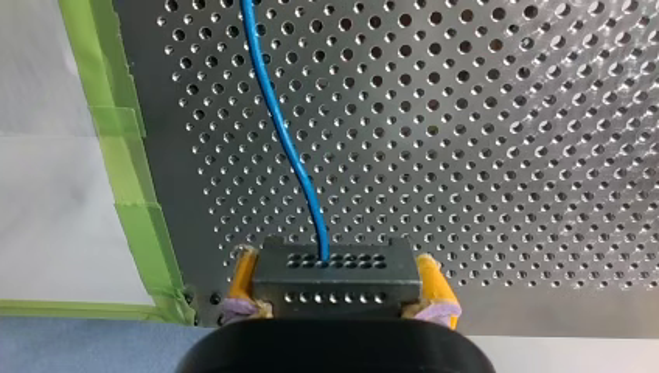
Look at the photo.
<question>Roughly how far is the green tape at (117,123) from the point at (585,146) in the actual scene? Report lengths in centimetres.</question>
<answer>36.2 centimetres</answer>
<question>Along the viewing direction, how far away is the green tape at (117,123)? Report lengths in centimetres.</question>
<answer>38.0 centimetres</answer>
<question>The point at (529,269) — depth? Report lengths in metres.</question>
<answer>0.410 metres</answer>
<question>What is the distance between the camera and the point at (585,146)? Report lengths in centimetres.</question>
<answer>34.5 centimetres</answer>
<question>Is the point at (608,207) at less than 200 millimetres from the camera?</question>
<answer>no</answer>
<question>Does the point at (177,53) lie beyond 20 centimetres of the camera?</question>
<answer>yes</answer>
